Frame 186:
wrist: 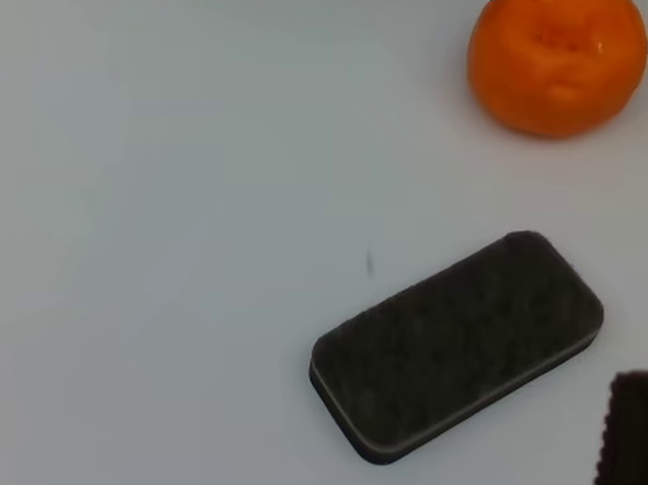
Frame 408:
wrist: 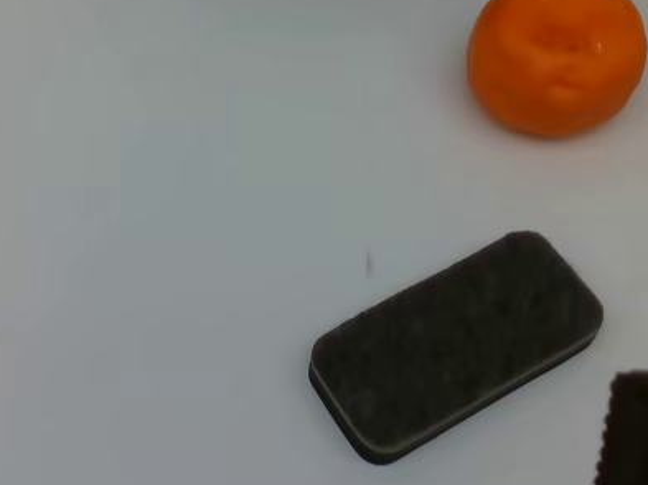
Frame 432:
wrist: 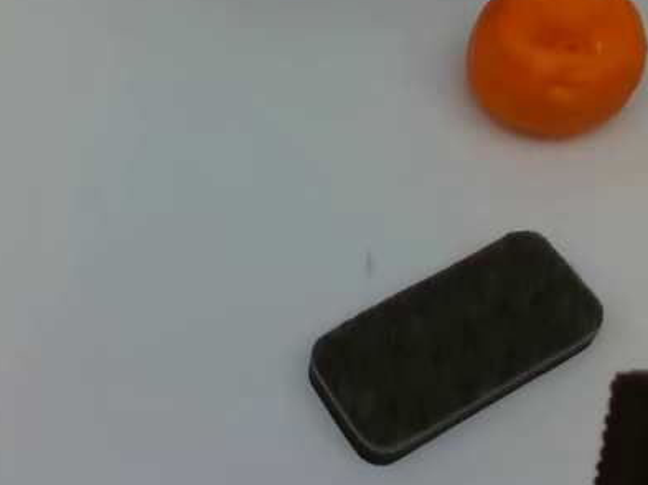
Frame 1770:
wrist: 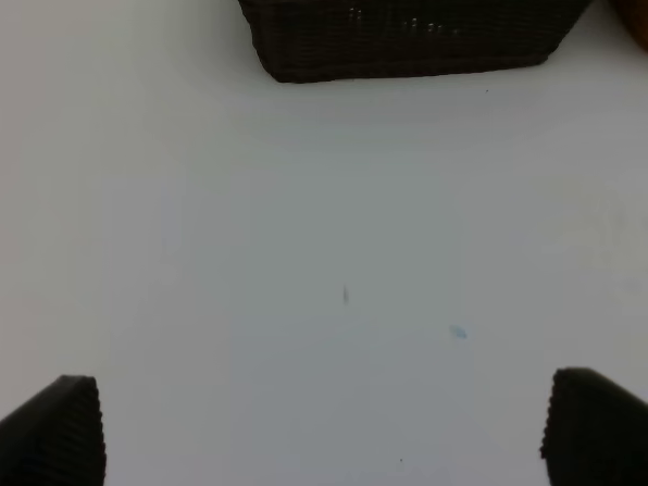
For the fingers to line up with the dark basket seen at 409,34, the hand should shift 7.5 centimetres right.
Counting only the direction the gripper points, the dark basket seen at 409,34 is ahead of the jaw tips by 40.1 centimetres.
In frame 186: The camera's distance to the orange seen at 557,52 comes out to 42.0 centimetres.
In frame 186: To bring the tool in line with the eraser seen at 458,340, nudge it right.
